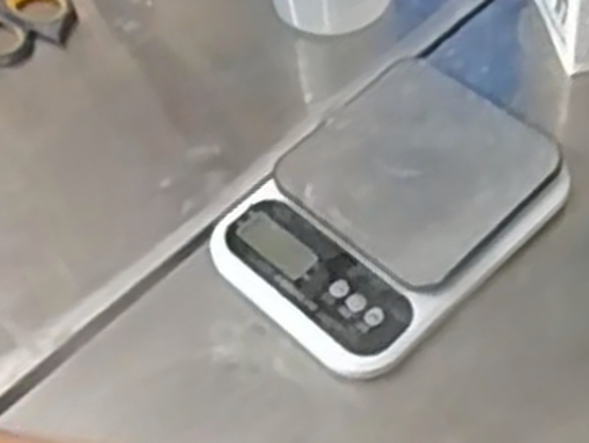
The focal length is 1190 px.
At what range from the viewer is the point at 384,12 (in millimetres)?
842

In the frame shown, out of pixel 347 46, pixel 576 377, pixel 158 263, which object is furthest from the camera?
pixel 347 46

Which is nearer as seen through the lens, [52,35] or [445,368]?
[445,368]

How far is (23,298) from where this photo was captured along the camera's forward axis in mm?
752

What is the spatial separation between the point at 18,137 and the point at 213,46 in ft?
0.494

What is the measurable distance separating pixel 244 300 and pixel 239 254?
31 mm

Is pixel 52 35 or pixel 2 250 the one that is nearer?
pixel 2 250

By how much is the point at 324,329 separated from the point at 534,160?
0.546 ft

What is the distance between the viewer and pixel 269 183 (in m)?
0.754

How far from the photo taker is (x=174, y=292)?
738 millimetres

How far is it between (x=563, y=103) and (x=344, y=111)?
0.156 meters

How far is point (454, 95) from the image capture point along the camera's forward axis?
761mm

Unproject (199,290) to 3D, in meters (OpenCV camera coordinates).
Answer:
(-0.058, 0.042, 0.736)

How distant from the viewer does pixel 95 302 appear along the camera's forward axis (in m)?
0.742

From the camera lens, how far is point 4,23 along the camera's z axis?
2.905 feet

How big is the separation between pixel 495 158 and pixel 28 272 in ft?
0.990

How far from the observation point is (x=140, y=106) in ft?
2.741

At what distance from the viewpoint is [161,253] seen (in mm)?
756

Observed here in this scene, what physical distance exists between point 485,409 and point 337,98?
0.774 ft

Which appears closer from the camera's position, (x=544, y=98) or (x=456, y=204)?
(x=456, y=204)

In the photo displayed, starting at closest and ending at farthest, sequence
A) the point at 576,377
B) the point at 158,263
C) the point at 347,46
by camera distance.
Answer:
the point at 576,377, the point at 158,263, the point at 347,46

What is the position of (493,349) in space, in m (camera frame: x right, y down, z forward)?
(0.118, 0.075, 0.698)

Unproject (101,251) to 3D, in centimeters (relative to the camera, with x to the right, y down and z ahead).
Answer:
(-12.1, 1.9, 75.9)
